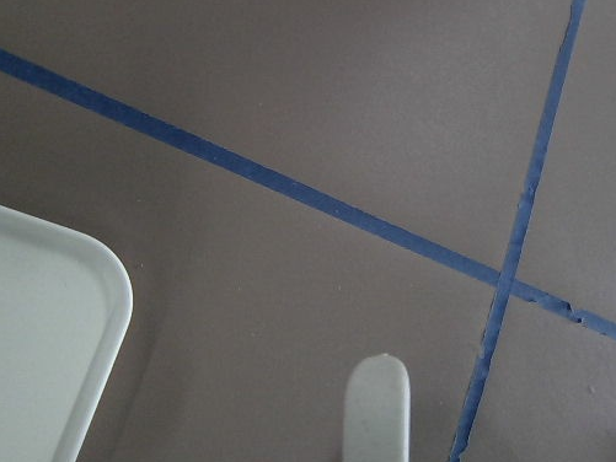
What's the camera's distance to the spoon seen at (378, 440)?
153 millimeters
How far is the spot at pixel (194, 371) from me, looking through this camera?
282 millimeters
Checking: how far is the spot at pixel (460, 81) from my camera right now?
346 millimeters
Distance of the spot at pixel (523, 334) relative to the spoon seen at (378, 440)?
218 millimeters
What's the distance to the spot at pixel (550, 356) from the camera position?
344 millimeters
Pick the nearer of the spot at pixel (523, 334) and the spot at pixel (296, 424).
the spot at pixel (296, 424)
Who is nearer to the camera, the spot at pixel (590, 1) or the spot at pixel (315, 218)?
the spot at pixel (315, 218)
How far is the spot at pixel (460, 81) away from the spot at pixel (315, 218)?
128 millimeters
